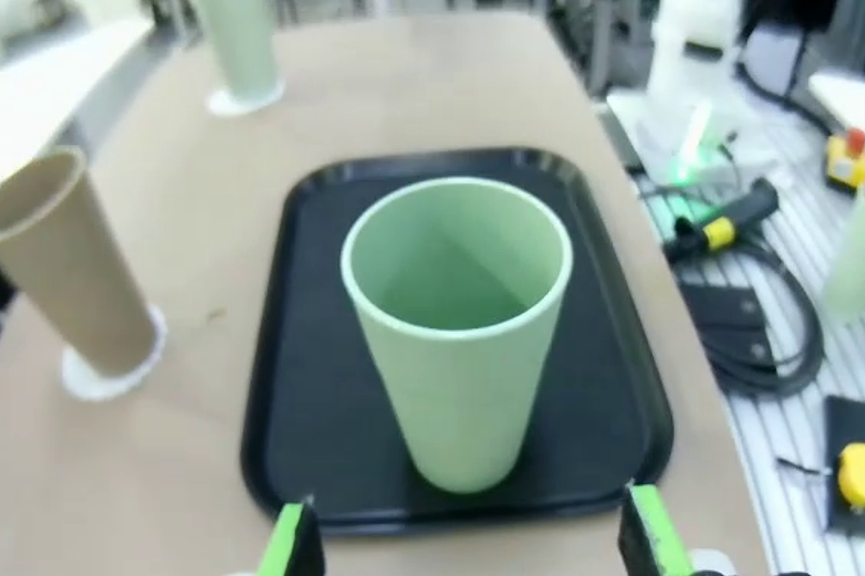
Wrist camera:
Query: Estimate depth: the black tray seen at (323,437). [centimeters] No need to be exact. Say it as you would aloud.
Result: thirty-four centimetres
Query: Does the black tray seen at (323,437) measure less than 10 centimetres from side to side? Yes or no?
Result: no
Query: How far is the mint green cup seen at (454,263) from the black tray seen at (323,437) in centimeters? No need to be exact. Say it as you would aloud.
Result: fifteen centimetres
